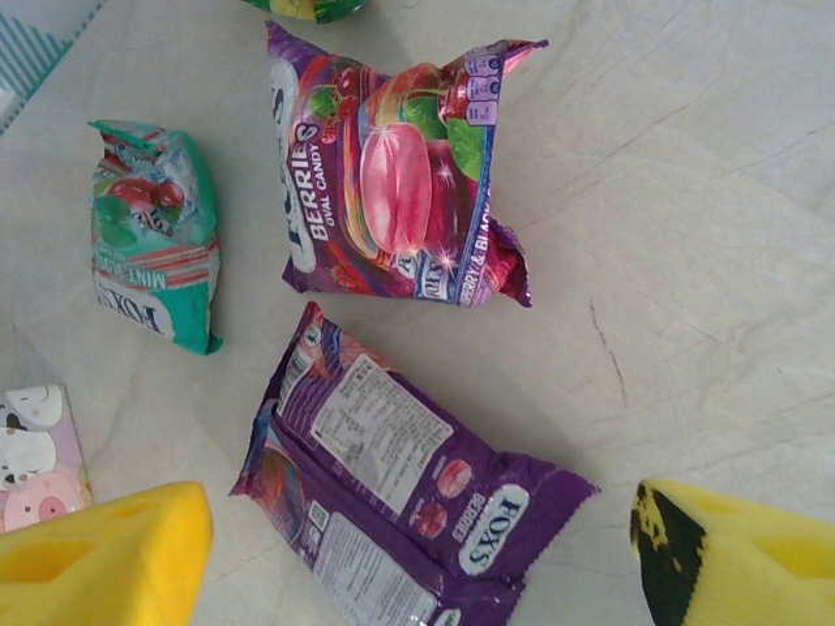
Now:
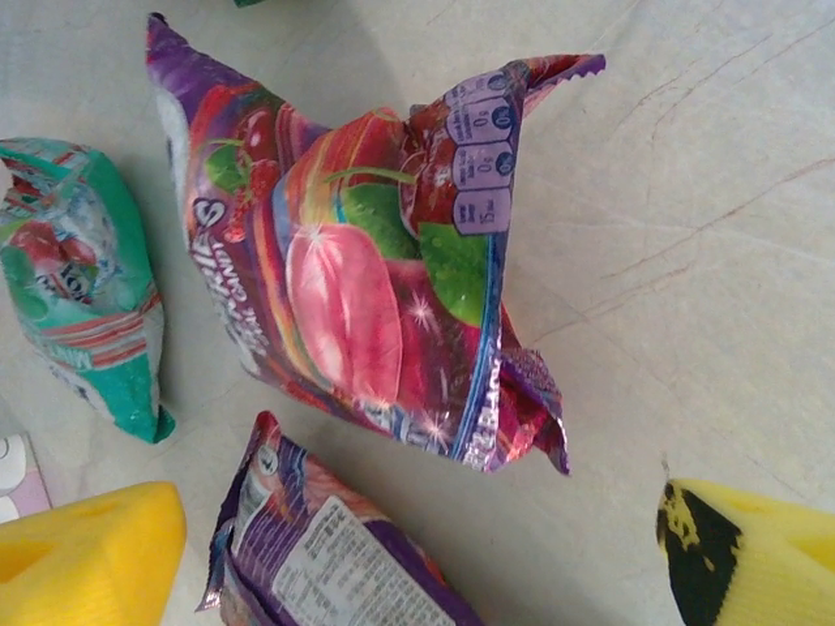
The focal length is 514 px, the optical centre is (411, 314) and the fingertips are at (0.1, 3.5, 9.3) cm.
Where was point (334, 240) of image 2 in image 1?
[395, 133]
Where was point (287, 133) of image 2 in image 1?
[367, 79]
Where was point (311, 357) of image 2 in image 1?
[367, 225]
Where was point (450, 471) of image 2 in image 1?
[447, 339]
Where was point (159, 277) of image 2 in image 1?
[219, 228]
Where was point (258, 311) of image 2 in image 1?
[333, 195]
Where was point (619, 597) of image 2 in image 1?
[564, 407]
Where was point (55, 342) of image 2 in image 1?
[137, 267]
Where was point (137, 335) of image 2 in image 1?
[203, 265]
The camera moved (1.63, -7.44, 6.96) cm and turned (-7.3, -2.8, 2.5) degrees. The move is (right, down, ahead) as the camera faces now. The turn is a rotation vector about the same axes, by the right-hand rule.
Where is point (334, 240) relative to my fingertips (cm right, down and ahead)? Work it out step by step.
Match in image 1: (395, 133)
Lens distortion: small
Corrected for the turn = (395, 133) rotated by (7.3, 2.8, -2.5) degrees = (410, 56)
Parallax in y = 56 - 240 = -184 px
Pixels from centre = 56 - 314 = -258 px
Depth = (focal length * move down - pixels from centre * move ahead) / parallax = (514 * (-7.44) - (-258) * 6.96) / (-184) = (-3824.16 - (-1795.68)) / (-184) = -2028.48 / (-184) = 11.0 cm
Right of the camera = (x - centre x) * depth / focal length = (334 - 411) * 11.0 / 514 = -1.6 cm
Down from the camera = (y - centre y) * depth / focal length = (240 - 314) * 11.0 / 514 = -1.6 cm
Offset = (right, down, depth) - fingertips = (-1.6, -1.6, 11.0) - (0.1, 3.5, 9.3) = (-1.7, -5.1, 1.7) cm
Would closing now pinch that exact spot? no
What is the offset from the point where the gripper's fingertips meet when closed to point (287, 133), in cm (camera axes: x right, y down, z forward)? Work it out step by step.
Match in image 1: (367, 79)
Lens distortion: small
Corrected for the turn = (367, 79) rotated by (7.3, 2.8, -2.5) degrees = (378, -3)
Parallax in y = -3 - 133 = -136 px
Pixels from centre = -3 - 314 = -317 px
Depth = (focal length * move down - pixels from centre * move ahead) / parallax = (514 * (-7.44) - (-317) * 6.96) / (-136) = (-3824.16 - (-2206.32)) / (-136) = -1617.84 / (-136) = 11.9 cm
Right of the camera = (x - centre x) * depth / focal length = (287 - 411) * 11.9 / 514 = -2.9 cm
Down from the camera = (y - centre y) * depth / focal length = (133 - 314) * 11.9 / 514 = -4.2 cm
Offset = (right, down, depth) - fingertips = (-2.9, -4.2, 11.9) - (0.1, 3.5, 9.3) = (-3.0, -7.7, 2.6) cm
Would closing now pinch that exact spot? no
